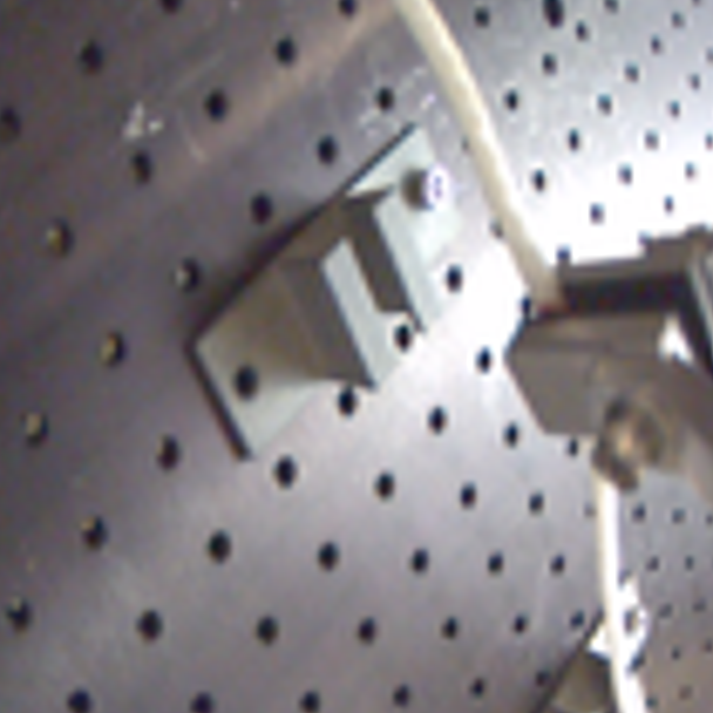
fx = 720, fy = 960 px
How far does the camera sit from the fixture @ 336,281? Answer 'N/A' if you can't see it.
17.1 centimetres
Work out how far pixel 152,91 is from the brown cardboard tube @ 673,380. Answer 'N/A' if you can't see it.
N/A
